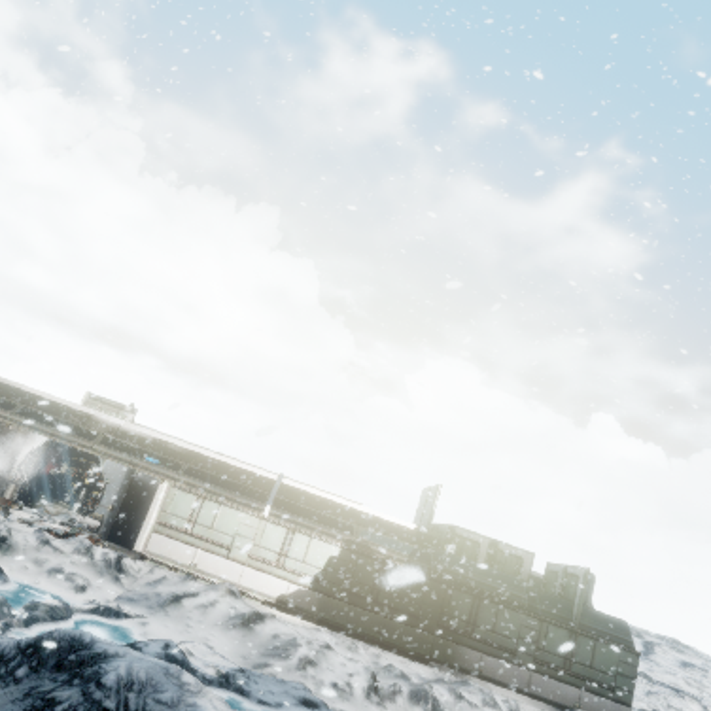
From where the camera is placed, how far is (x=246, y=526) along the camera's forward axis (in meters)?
22.2

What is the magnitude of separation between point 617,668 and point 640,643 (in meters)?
26.1

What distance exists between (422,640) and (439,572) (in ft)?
8.03

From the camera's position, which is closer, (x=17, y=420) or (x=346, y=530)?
(x=17, y=420)

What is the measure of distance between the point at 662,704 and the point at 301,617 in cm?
1880

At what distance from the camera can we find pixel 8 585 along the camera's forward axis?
48.8 ft

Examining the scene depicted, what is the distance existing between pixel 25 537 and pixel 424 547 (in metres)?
14.9

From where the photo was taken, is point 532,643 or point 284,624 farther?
point 532,643

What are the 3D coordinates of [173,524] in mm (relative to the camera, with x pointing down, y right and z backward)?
(6400, -6853, -21885)

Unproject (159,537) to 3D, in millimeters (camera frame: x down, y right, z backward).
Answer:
(6847, -7295, -21703)

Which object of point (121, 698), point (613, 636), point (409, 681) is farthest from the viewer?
point (613, 636)

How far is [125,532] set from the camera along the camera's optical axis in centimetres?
2174

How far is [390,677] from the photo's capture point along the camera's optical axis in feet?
59.0

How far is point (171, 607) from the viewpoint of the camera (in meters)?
17.1

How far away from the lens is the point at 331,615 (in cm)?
2173

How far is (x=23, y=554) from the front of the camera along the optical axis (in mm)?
16935

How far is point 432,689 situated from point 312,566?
6.19 meters

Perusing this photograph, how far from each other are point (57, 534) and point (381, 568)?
11503 millimetres

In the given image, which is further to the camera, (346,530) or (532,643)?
(346,530)

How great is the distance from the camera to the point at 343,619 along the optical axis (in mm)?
21734

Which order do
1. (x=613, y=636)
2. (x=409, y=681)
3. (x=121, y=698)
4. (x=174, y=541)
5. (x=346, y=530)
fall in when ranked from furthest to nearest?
(x=346, y=530)
(x=613, y=636)
(x=174, y=541)
(x=409, y=681)
(x=121, y=698)

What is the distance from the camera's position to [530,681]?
2195 centimetres

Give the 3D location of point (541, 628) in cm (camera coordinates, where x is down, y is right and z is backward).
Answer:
(997, 656, -2251)
